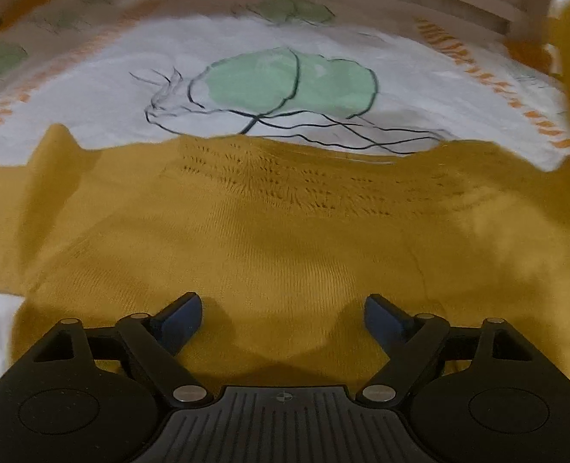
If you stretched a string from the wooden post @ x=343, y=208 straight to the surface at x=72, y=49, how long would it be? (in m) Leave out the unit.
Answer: not in the image
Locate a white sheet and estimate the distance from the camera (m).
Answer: x=287, y=81, 0.348 meters
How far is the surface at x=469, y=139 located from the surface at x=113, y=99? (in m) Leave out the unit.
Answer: 0.386
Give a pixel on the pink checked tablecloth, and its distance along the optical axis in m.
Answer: pink checked tablecloth not found
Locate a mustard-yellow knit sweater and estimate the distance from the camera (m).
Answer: x=287, y=240, 0.167 meters
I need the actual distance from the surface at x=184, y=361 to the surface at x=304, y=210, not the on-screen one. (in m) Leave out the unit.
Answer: 0.107
